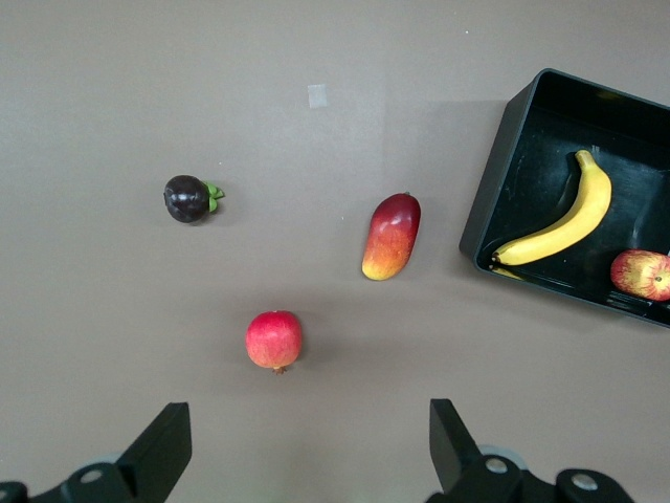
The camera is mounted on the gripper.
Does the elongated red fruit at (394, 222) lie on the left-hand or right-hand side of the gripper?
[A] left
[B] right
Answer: B
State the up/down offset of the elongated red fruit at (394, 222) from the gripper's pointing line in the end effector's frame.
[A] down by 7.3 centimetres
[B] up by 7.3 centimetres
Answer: B
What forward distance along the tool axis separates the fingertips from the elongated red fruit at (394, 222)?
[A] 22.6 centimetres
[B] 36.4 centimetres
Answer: B
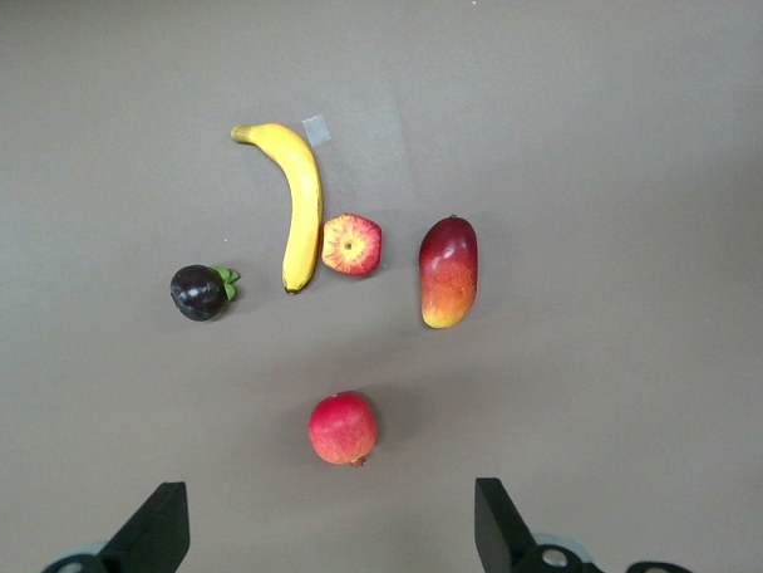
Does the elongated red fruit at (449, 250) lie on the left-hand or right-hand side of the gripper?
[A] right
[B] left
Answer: A
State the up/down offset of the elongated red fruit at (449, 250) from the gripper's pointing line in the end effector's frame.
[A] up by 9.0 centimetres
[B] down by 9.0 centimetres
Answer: A
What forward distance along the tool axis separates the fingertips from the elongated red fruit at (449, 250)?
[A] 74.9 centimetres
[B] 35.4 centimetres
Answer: B
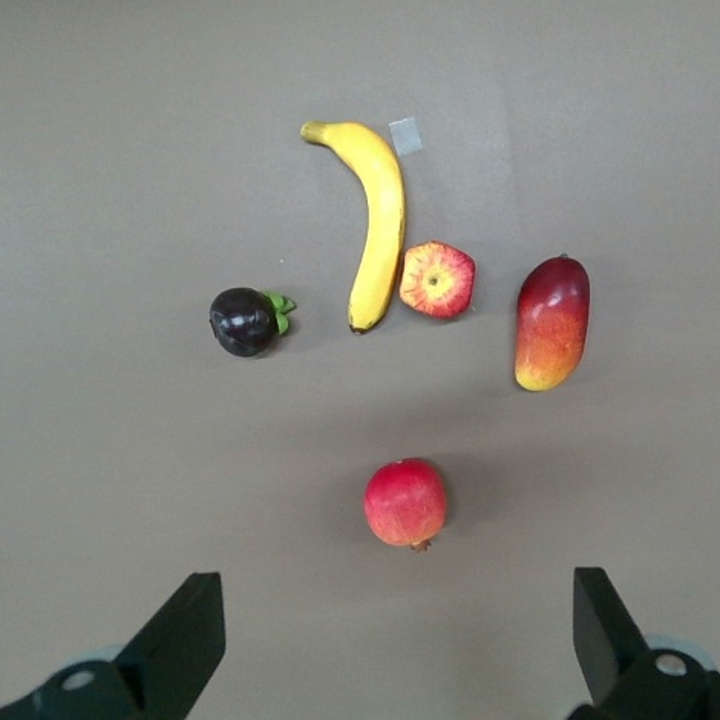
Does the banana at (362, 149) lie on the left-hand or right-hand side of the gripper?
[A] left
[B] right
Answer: A
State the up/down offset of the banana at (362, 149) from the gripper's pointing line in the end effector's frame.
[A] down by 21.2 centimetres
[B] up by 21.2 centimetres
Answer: B
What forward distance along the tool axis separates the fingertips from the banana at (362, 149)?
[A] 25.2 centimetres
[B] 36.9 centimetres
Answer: B
